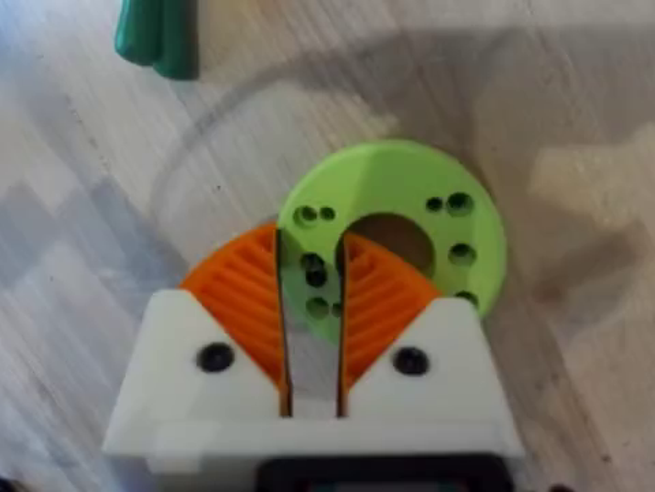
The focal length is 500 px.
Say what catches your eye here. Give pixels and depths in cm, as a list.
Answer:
- lime-green disc [397, 226]: 19.7 cm

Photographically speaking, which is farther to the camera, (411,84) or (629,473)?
(629,473)

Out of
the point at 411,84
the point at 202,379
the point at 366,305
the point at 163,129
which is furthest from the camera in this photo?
the point at 163,129

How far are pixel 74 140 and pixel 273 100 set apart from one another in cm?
9.4

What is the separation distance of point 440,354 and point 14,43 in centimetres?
21.4

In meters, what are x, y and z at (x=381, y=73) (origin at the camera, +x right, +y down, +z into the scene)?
(0.020, -0.065, 0.190)

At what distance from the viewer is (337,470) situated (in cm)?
10.6

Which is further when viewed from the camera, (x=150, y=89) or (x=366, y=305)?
(x=150, y=89)

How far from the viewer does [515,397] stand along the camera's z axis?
22.4 centimetres

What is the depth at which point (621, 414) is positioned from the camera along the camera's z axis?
0.717 feet

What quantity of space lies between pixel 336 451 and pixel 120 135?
0.168 m

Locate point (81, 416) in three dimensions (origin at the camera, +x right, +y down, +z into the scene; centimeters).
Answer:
(-13.5, 9.4, 26.9)

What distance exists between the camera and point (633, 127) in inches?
7.22

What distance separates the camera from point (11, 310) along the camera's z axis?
0.254 metres

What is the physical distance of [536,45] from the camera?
0.179 m

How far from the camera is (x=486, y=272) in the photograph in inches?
7.42

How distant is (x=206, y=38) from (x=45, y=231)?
123 mm

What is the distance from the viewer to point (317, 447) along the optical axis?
0.357ft
